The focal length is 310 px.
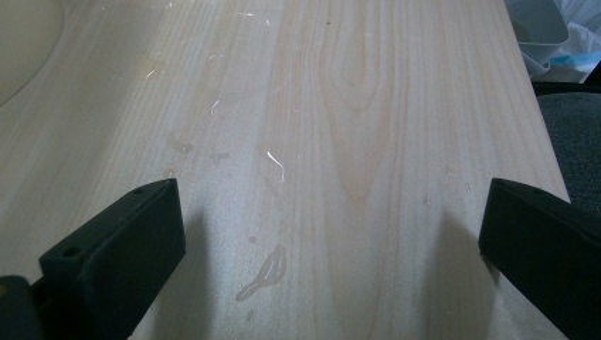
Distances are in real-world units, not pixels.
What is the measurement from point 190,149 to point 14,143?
0.07 metres

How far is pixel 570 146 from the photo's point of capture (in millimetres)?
180

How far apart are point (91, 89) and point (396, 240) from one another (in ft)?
0.44

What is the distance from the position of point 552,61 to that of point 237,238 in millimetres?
942

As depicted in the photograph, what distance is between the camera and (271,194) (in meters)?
0.11

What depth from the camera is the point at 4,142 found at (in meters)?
0.11

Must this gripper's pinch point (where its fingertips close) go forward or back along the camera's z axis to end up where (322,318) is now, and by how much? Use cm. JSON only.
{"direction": "back", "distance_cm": 2.4}

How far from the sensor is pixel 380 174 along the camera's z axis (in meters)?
0.11

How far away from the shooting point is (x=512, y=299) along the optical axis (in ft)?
0.30

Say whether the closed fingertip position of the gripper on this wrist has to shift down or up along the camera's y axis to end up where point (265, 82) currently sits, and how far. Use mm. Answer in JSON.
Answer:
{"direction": "up", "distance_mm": 44}

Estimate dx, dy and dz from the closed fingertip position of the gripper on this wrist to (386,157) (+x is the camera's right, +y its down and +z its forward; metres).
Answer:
(0.022, -0.012, 0.000)

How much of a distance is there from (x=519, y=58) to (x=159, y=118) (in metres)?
0.16

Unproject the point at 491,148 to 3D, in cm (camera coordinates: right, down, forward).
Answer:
(7.3, -0.8, 11.7)

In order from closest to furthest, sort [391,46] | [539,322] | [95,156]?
[539,322] → [95,156] → [391,46]

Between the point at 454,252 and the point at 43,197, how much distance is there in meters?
0.14

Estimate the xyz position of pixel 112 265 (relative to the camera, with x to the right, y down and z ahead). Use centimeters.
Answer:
(-3.5, 1.8, 5.7)

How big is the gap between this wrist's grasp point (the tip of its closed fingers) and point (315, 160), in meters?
0.01

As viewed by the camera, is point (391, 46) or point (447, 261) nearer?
point (447, 261)

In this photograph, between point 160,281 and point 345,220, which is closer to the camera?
point 160,281

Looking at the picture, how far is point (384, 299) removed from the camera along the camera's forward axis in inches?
3.62

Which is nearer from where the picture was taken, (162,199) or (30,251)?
(162,199)

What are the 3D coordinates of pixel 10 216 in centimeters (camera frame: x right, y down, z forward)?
(-9.6, 1.5, 10.2)

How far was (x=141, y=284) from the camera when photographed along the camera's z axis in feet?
0.21

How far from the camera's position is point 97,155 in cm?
11.2

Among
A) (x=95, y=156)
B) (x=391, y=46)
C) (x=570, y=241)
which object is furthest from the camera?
(x=391, y=46)

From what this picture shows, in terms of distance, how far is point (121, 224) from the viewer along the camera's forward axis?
0.06 metres

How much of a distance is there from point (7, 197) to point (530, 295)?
16.0 cm
